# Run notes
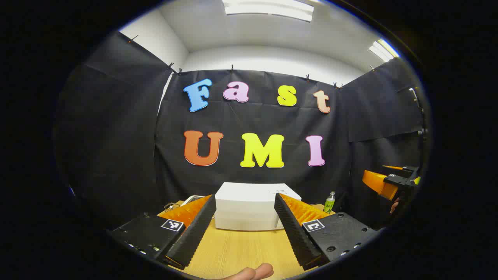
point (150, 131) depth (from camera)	80.0 cm
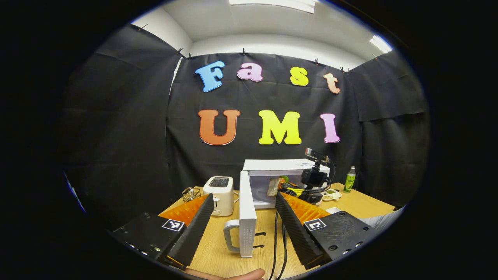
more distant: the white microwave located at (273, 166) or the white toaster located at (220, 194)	the white microwave
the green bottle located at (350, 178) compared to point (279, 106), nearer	the green bottle located at (350, 178)
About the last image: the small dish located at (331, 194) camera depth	60.3 cm
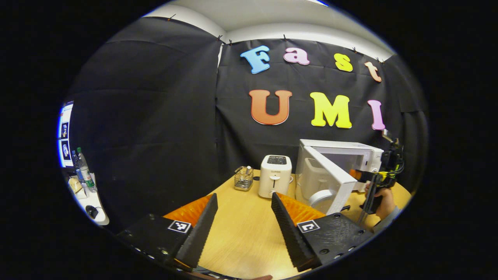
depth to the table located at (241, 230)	29.2 cm
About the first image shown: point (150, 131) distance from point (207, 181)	67.5 cm
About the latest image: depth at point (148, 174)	56.7 cm
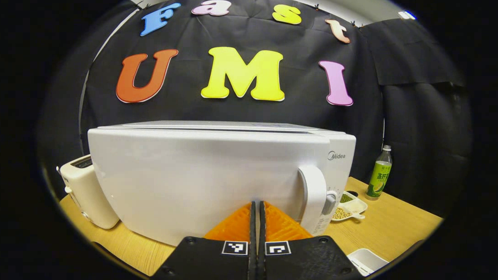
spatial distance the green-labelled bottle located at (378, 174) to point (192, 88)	78.2 cm
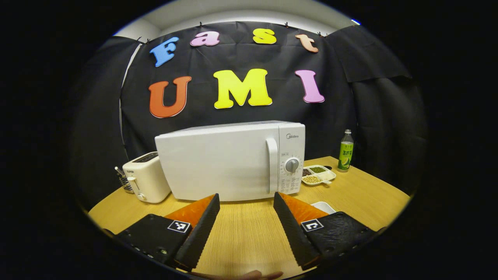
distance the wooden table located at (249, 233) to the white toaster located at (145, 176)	34.5 cm
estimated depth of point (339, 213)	6.4 cm
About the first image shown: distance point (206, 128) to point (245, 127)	32.0 cm
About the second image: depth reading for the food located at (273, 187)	51.2 cm
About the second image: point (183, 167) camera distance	89.9 cm
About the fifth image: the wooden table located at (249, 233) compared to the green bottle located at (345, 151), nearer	the wooden table
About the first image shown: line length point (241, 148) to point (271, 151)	24.3 cm
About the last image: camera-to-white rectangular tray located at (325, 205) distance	24.8 cm
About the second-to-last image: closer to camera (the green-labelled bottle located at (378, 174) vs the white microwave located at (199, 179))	the white microwave
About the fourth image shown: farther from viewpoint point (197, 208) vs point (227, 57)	point (227, 57)
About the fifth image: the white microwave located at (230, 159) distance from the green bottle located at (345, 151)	48.7 cm
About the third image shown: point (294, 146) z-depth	87.2 cm
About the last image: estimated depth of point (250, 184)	33.5 cm
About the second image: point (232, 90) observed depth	95.7 cm
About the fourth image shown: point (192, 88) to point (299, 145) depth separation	40.3 cm
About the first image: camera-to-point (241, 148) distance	97.3 cm
